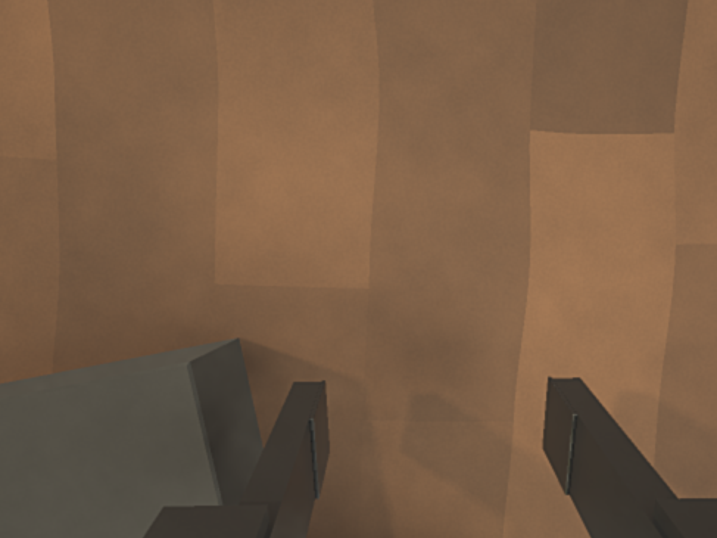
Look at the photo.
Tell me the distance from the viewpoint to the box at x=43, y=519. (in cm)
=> 13.2
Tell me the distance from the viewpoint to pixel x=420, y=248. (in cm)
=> 17.9
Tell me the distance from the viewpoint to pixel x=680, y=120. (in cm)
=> 17.6
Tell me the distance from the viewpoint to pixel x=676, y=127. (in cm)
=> 17.6
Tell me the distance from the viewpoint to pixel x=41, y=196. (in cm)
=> 18.3
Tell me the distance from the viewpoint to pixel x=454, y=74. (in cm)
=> 17.9
